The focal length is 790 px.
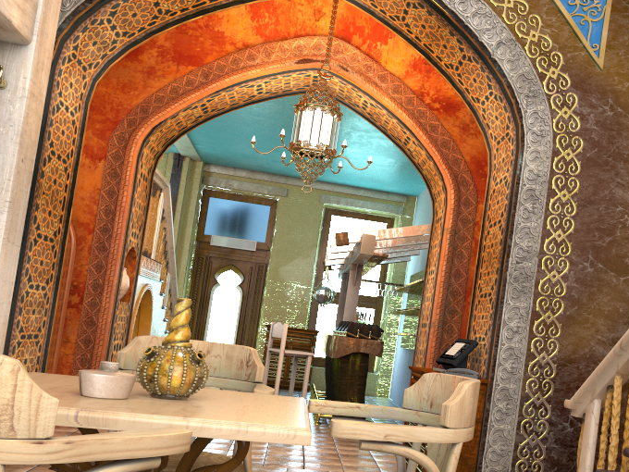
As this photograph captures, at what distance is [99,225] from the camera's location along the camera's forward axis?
31.1 feet

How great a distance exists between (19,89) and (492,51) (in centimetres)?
364

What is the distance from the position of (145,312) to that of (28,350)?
5.04 metres

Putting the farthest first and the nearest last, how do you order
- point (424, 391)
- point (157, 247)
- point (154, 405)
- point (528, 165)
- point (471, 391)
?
1. point (157, 247)
2. point (528, 165)
3. point (424, 391)
4. point (471, 391)
5. point (154, 405)

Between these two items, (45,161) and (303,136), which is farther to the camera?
(303,136)

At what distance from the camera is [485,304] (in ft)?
22.3

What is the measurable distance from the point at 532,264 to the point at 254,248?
1152 centimetres

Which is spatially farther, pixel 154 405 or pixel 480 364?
pixel 480 364

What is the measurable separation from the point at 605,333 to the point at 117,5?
469 cm

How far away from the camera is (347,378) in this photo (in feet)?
35.5

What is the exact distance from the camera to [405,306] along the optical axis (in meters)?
16.6

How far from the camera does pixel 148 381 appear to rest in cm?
270

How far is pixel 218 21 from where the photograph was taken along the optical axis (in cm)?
964

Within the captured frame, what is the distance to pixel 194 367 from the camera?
107 inches

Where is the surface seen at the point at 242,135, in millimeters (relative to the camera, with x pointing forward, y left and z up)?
(14342, 1199, 1695)

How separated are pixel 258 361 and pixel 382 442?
1402mm

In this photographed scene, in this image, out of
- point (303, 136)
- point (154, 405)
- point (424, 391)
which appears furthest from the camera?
point (303, 136)

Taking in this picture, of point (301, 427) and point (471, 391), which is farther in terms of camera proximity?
point (471, 391)

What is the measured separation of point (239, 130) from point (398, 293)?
17.5ft

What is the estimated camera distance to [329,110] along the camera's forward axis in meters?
8.67

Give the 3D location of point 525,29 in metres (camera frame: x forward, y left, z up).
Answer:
(6.54, -1.72, 1.73)

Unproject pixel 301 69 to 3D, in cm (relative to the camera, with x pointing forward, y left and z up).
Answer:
(986, 16, 196)

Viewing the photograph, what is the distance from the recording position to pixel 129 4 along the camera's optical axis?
6.81 meters
